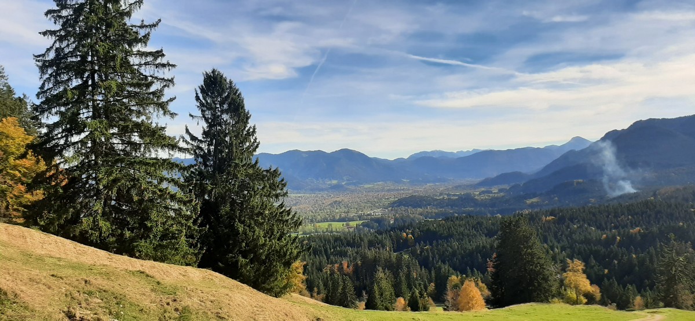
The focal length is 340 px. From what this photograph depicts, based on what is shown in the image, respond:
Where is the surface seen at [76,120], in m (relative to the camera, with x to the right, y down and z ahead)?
(-15.49, -2.27, 19.55)

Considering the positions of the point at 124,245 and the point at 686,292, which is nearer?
the point at 124,245

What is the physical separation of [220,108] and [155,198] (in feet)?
32.8

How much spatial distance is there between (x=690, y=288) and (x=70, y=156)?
355 ft

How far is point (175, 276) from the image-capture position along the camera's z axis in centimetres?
1778

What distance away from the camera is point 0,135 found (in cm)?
2977

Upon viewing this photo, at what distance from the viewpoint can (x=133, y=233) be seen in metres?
22.3

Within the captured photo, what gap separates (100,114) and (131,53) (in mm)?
4453

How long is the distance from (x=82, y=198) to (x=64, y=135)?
13.1ft

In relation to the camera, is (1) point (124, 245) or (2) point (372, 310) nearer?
(1) point (124, 245)

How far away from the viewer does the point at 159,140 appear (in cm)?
2303

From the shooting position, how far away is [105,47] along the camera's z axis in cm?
2083

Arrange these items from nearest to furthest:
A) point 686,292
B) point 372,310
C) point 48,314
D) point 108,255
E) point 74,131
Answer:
point 48,314
point 108,255
point 74,131
point 372,310
point 686,292

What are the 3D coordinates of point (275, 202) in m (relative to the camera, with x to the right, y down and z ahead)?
(-6.99, 4.11, 33.41)

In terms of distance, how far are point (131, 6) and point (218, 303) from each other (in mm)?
20090

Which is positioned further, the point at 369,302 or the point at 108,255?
the point at 369,302

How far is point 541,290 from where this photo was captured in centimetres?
5056

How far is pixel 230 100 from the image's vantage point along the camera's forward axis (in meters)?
29.6

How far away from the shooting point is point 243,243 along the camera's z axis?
87.7 feet

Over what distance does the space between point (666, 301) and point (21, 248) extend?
299ft

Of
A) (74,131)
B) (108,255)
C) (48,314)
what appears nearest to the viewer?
(48,314)

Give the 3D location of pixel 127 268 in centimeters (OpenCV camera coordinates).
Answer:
(-1075, 527, 1667)

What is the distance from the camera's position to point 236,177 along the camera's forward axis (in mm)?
28641
